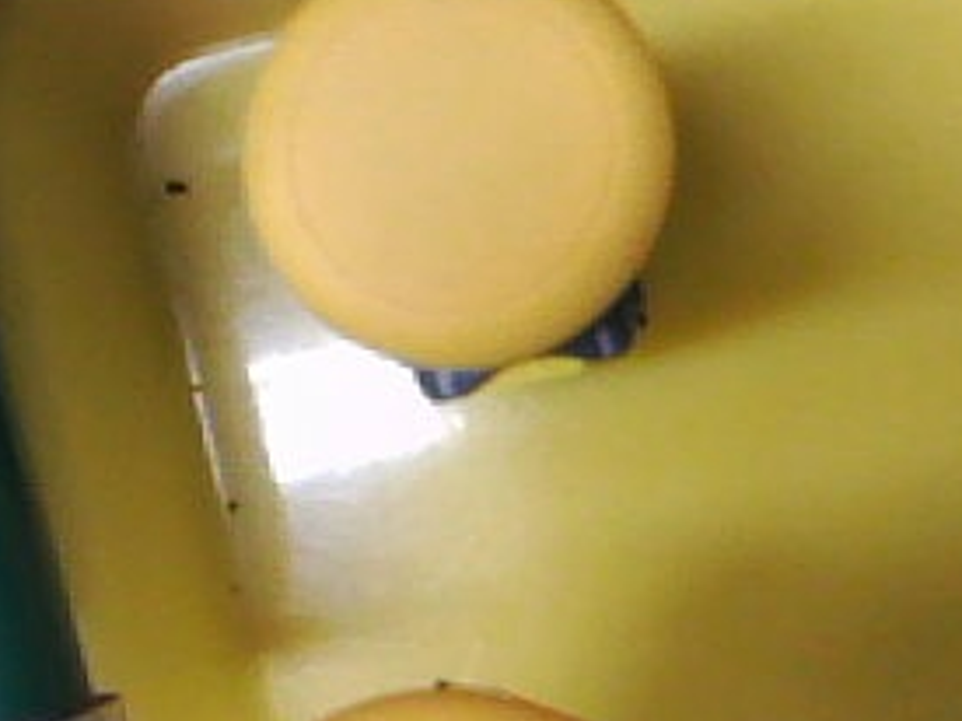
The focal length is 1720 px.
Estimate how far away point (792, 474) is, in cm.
22.4
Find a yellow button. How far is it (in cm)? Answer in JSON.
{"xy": [460, 131], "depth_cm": 15.2}
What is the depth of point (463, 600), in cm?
22.8
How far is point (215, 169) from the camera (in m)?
0.228
